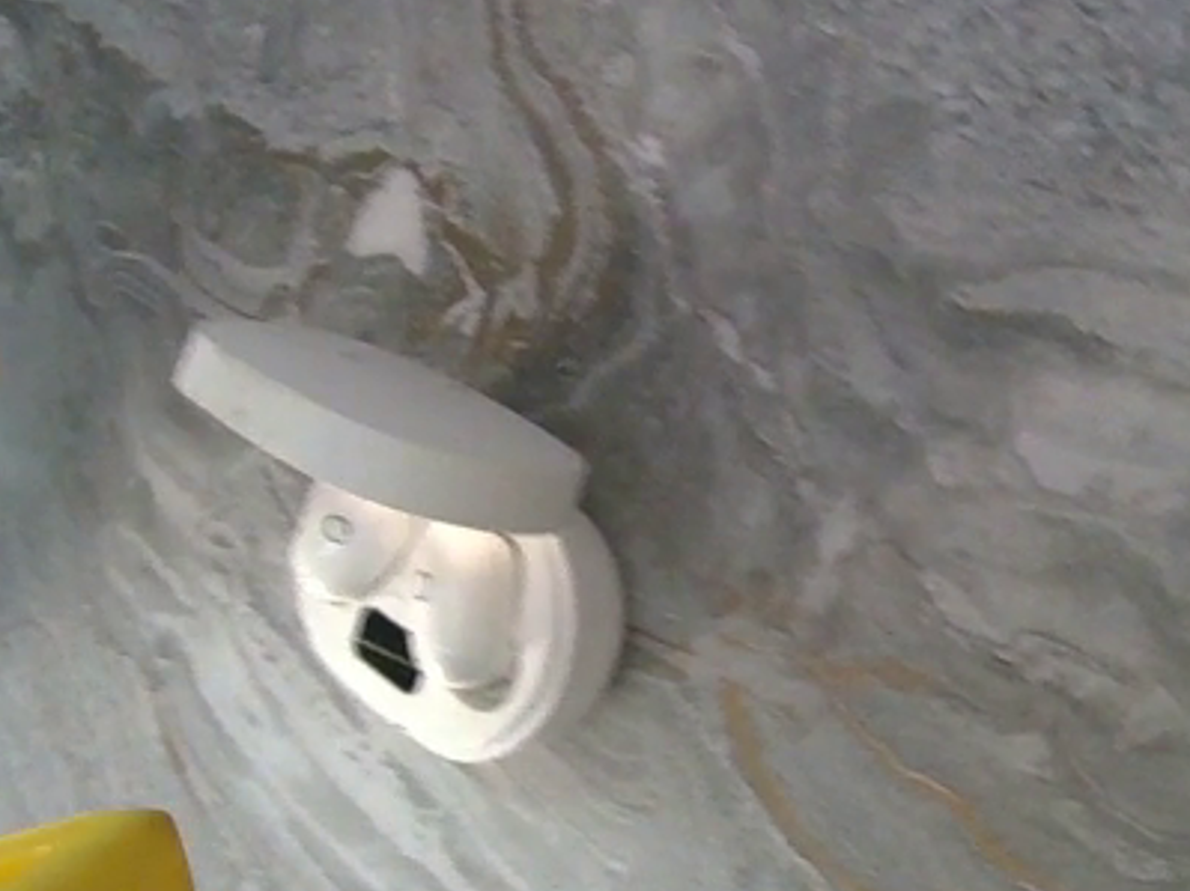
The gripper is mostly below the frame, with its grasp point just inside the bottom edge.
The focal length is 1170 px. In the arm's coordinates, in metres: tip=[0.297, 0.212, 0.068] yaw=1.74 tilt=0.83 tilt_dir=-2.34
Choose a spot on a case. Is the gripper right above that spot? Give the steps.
Case: pixel (499, 651)
Where the gripper would land: (999, 789)
Error right in the image ≈ -0.061 m
Error up in the image ≈ 0.017 m
Image right, in the arm's axes = (cos(yaw), sin(yaw)) = (cos(1.74), sin(1.74)) = (-0.168, 0.986)
Image up, in the arm's axes = (-sin(yaw), cos(yaw)) = (-0.986, -0.168)
Move = error right × image right + error up × image up = -0.061 × (-0.168, 0.986) + 0.017 × (-0.986, -0.168) = (-0.007, -0.063) m
Target = tip + move = (0.297, 0.212) + (-0.007, -0.063) = (0.290, 0.149) m
Length of the move = √((-0.007)² + (-0.063)²) = 0.063 m
Lined up (within 0.02 m)? 0.063 ≥ 0.02, so no
